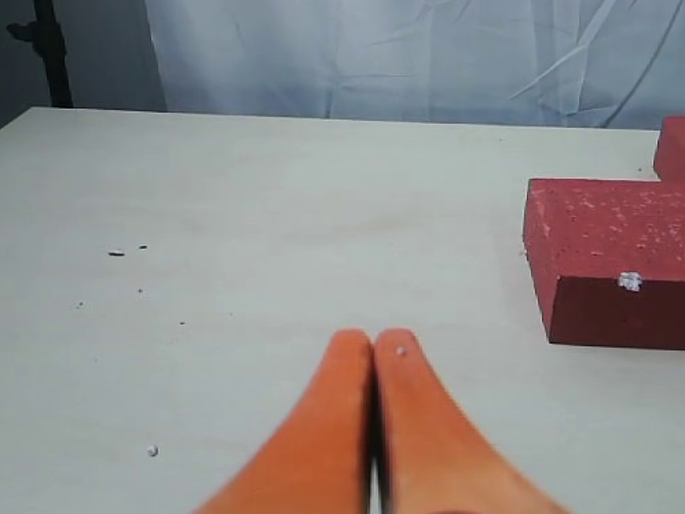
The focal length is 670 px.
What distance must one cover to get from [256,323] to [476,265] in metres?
0.157

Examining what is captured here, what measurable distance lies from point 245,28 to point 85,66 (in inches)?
7.43

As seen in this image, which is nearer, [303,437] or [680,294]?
[303,437]

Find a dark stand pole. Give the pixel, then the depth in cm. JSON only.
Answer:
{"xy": [40, 7], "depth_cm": 67.8}

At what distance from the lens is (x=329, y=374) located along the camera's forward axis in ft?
0.325

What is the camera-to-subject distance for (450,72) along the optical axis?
0.667 metres

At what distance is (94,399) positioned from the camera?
0.376m

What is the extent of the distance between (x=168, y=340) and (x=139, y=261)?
3.59 inches

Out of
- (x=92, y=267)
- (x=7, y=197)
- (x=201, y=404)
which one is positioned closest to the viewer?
(x=201, y=404)

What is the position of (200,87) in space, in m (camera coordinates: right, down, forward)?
(-0.153, -0.183, 0.722)

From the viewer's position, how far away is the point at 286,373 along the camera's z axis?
1.272 ft

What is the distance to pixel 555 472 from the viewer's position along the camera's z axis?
33.0cm

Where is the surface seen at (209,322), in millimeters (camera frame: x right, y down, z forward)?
(-82, 40, 426)

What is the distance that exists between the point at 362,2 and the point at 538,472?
472mm

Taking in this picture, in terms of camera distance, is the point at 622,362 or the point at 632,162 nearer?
the point at 622,362

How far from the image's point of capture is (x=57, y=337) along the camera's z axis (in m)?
0.419

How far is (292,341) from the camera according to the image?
40.9 cm

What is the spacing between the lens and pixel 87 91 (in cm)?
74.9
